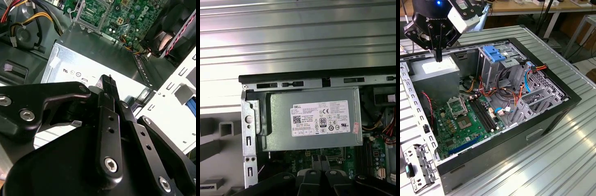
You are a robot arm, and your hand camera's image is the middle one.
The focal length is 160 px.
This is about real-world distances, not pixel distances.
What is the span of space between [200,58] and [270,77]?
282 mm

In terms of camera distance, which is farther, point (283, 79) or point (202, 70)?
point (202, 70)

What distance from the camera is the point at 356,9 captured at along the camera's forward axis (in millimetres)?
379

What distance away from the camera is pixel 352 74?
203 millimetres

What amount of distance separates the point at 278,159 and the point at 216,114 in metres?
0.193

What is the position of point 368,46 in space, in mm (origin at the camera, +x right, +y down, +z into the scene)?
(167, -122, 373)

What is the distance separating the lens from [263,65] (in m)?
0.387

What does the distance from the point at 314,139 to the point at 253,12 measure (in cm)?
34.3

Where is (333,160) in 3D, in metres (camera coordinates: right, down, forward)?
(0.076, 0.135, 0.341)

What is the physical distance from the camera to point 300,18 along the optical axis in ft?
1.270

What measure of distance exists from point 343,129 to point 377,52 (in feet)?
0.836

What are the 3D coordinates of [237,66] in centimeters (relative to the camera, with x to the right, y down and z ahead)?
(-14.3, -7.5, 39.2)

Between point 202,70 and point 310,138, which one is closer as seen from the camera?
point 310,138

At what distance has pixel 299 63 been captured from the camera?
1.254 ft

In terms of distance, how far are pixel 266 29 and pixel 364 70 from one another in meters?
0.280

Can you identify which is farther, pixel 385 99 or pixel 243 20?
pixel 243 20

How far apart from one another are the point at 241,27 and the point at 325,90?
29.6 centimetres

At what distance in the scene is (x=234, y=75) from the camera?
0.391 m

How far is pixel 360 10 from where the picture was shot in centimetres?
37.9

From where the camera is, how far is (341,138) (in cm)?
21.0

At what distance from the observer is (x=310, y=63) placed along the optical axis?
0.380m
